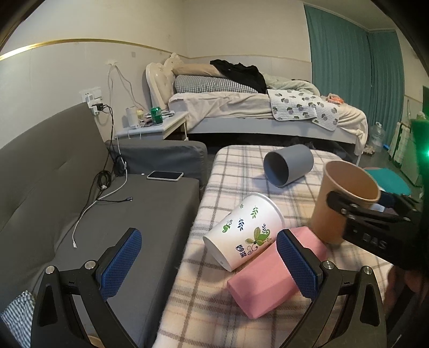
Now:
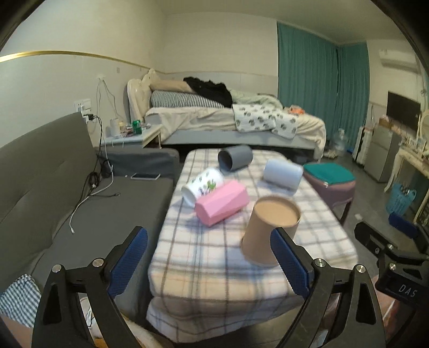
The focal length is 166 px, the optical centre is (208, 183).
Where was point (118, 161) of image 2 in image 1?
[132, 157]
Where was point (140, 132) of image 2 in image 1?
[160, 121]
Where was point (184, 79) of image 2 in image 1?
[211, 62]
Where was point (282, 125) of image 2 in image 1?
[323, 115]
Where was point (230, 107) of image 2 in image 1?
[265, 92]
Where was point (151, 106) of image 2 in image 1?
[175, 91]
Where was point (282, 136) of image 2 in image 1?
[323, 127]
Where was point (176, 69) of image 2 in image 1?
[201, 53]
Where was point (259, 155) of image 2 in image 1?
[315, 157]
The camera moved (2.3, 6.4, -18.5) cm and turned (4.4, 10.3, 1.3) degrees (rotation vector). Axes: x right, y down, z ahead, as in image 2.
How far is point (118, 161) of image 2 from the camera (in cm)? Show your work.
Match in image 1: (132, 157)
Lens distortion: too large to triangulate
Depth ≈ 88.0 cm
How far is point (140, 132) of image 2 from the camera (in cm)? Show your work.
Match in image 1: (160, 121)
Lens distortion: too large to triangulate
Depth ≈ 108.9 cm
